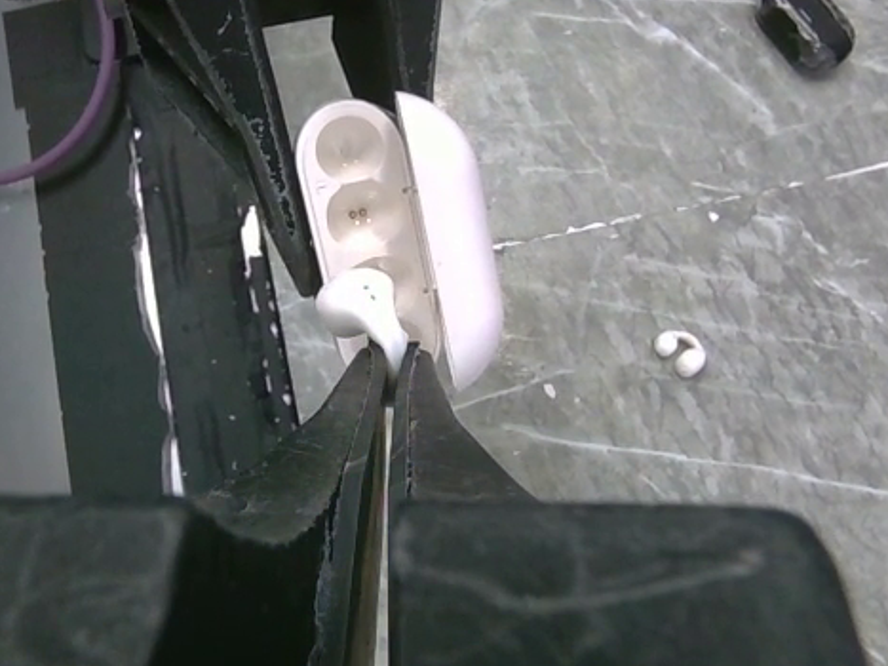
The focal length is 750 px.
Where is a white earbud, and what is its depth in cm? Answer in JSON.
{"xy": [360, 309], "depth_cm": 14.4}
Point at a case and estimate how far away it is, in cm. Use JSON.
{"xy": [404, 214], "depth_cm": 16.6}
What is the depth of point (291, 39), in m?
0.451
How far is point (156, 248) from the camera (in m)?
0.410
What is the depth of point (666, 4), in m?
0.470
